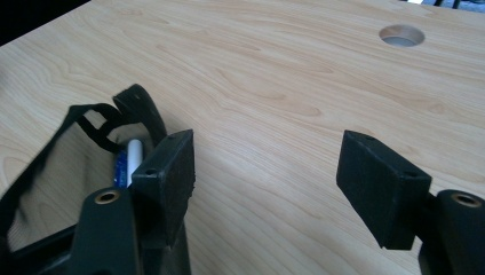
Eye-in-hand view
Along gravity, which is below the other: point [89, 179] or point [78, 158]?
point [89, 179]
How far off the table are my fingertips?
0.094m
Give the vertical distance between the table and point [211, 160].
0.000m
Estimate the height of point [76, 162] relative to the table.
0.038m
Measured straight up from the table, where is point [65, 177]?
0.043m
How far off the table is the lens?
0.188m
